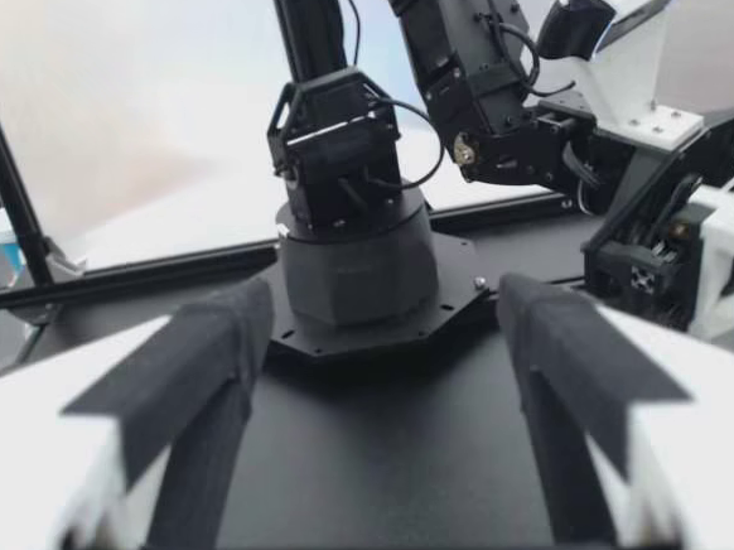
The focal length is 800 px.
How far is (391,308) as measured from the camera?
640 millimetres

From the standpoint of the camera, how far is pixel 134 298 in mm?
792

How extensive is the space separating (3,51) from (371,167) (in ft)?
1.248

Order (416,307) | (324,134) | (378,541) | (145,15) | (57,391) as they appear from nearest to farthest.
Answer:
(57,391), (378,541), (324,134), (416,307), (145,15)

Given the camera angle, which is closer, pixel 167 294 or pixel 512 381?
pixel 512 381

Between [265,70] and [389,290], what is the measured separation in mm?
292

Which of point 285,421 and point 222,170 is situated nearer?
point 285,421

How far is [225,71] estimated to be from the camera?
2.585 feet

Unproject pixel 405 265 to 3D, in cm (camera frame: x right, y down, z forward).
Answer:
(3.0, -0.7, 63.5)

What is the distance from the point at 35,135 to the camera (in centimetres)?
77.0

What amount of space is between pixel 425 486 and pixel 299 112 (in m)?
0.265

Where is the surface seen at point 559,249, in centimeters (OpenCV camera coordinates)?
(18.1, -2.4, 75.6)

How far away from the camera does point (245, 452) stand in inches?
21.85

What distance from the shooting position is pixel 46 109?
0.764 m

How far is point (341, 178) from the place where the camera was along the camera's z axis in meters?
0.594

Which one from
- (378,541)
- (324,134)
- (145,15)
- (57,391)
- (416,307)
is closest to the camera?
(57,391)

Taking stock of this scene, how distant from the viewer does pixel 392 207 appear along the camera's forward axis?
24.95 inches

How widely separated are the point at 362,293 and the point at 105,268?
333 mm

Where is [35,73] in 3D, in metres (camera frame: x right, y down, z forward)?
(-0.307, -0.187, 0.749)

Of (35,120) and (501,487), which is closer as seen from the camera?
(501,487)

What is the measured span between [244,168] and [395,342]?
12.35 inches

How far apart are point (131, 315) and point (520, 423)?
39.8 centimetres

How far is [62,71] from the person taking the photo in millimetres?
754
